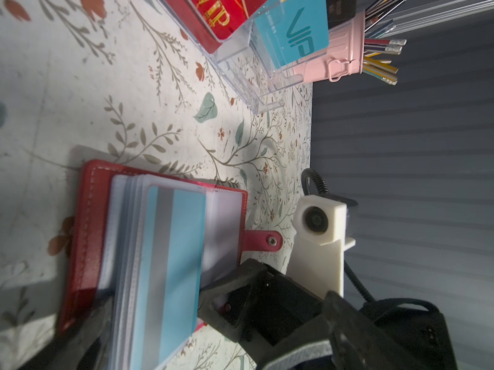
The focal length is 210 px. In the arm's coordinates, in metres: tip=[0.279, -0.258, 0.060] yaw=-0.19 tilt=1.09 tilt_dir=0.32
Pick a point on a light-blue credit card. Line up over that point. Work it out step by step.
Light-blue credit card: pixel (179, 255)
Going straight down, the gripper lands at: (161, 286)
Gap right in the image ≈ 0.015 m
Gap up in the image ≈ 0.012 m
Image right, in the arm's axes = (cos(yaw), sin(yaw)) = (cos(-0.19), sin(-0.19)) = (0.982, -0.189)
Image up, in the arm's axes = (-sin(yaw), cos(yaw)) = (0.189, 0.982)
Move = gap right × image right + gap up × image up = 0.015 × (0.982, -0.189) + 0.012 × (0.189, 0.982) = (0.017, 0.009) m
Goal = tip + move = (0.279, -0.258) + (0.017, 0.009) = (0.296, -0.249) m
Distance to move = √(0.017² + 0.009²) = 0.019 m
Lined up to begin with (within 0.02 m)? 0.019 < 0.02, so yes
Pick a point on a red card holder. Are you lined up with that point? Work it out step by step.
Red card holder: pixel (89, 224)
Going straight down, the gripper lands at: (161, 286)
Gap right in the image ≈ -0.032 m
Gap up in the image ≈ 0.037 m
Image right, in the arm's axes = (cos(yaw), sin(yaw)) = (cos(-0.19), sin(-0.19)) = (0.982, -0.189)
Image up, in the arm's axes = (-sin(yaw), cos(yaw)) = (0.189, 0.982)
Move = gap right × image right + gap up × image up = -0.032 × (0.982, -0.189) + 0.037 × (0.189, 0.982) = (-0.024, 0.042) m
Goal = tip + move = (0.279, -0.258) + (-0.024, 0.042) = (0.255, -0.216) m
Distance to move = √((-0.024)² + 0.042²) = 0.048 m
Lined up (within 0.02 m)? 0.048 ≥ 0.02, so no
